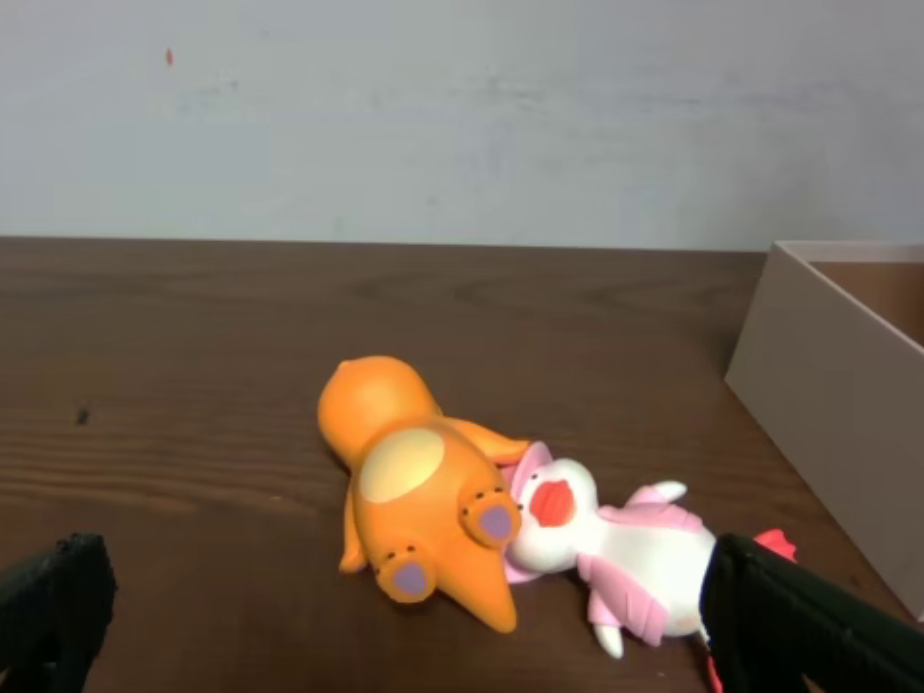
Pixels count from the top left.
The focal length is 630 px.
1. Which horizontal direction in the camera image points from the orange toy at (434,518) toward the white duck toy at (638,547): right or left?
Right.
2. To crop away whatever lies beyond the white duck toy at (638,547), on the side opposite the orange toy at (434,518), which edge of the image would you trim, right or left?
Right.
